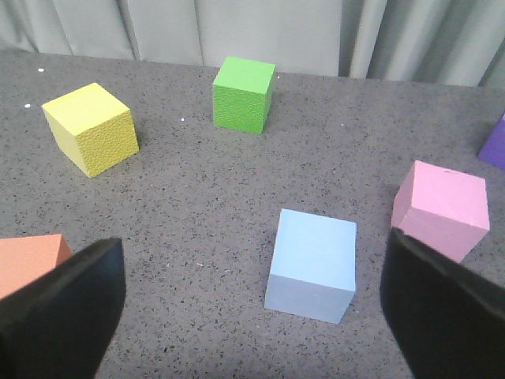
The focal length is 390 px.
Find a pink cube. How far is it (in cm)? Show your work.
Position in the image: (440, 203)
Opposite edges: (402, 183), (489, 231)
Span in the image = √((489 − 402)² + (231 − 183)²) = 99 px
Real span ≈ 8.3 cm
Depth = focal length × real span / span in the image = 390 × 8.3 / 99 = 32.7 cm
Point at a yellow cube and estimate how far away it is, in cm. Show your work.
Position in the image: (90, 122)
Opposite edges: (77, 90), (110, 166)
Span in the image = √((110 − 77)² + (166 − 90)²) = 83 px
Real span ≈ 8.4 cm
Depth = focal length × real span / span in the image = 390 × 8.4 / 83 = 39.5 cm
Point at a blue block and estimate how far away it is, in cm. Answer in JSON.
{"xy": [312, 270], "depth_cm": 28.0}
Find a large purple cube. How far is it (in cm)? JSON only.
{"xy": [491, 153], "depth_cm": 44.2}
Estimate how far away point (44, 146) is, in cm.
43.0
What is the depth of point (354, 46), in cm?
54.3
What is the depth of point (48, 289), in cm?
7.0
